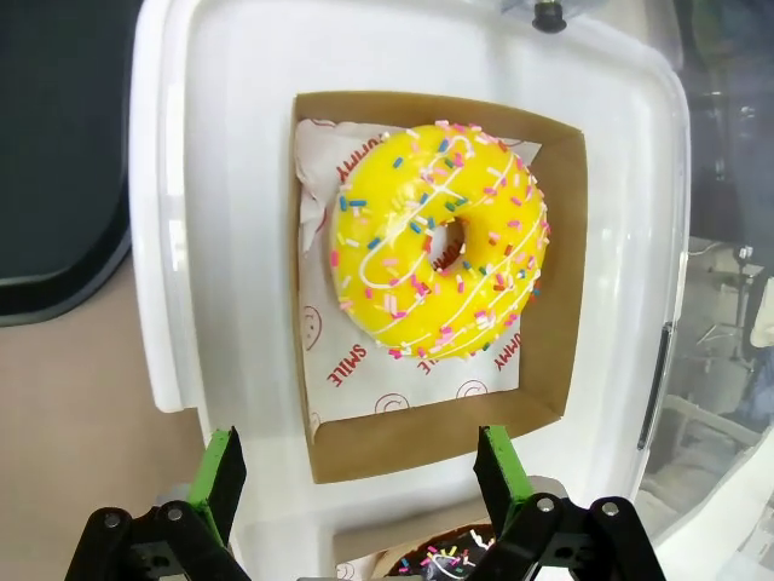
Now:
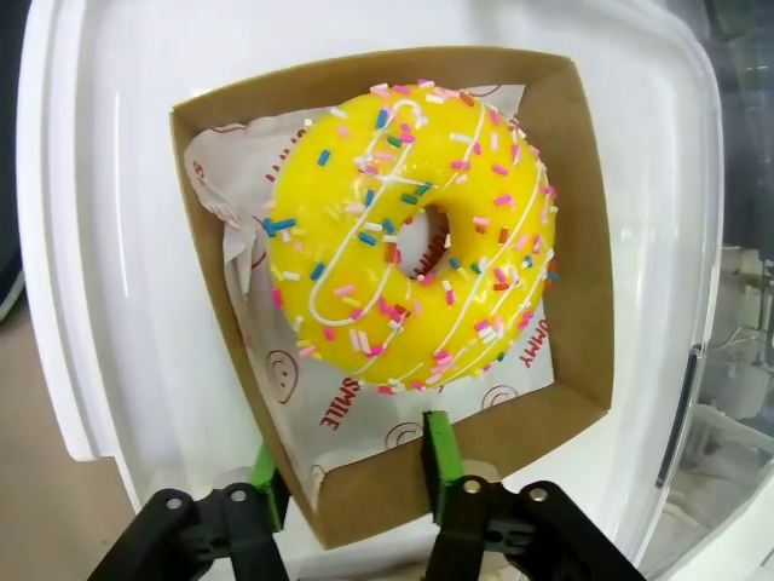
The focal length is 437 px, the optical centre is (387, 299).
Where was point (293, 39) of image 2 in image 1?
[359, 64]
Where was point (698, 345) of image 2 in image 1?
[670, 322]
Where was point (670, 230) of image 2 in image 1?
[645, 227]
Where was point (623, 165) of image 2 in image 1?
[606, 172]
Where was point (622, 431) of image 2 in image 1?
[606, 398]
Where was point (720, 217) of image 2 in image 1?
[687, 216]
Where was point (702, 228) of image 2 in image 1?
[671, 225]
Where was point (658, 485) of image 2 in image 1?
[640, 447]
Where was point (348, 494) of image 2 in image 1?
[394, 434]
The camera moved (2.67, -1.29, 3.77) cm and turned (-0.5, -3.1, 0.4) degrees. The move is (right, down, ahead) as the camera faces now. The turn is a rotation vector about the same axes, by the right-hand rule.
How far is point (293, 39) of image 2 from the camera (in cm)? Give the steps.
In image 1: (359, 64)
Lens distortion: too large to triangulate
Depth ≈ 12.1 cm
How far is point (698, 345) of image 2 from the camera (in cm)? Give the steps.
In image 1: (670, 322)
Lens distortion: too large to triangulate
Depth ≈ 20.4 cm
